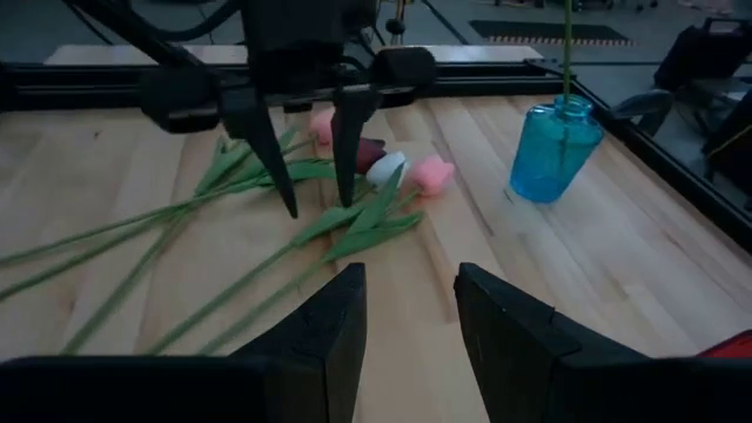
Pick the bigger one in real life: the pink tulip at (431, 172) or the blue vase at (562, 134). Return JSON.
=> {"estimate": "blue vase"}
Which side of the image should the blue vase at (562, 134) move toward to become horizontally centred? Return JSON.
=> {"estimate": "left"}
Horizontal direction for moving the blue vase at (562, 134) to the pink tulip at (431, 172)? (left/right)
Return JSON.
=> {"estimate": "left"}
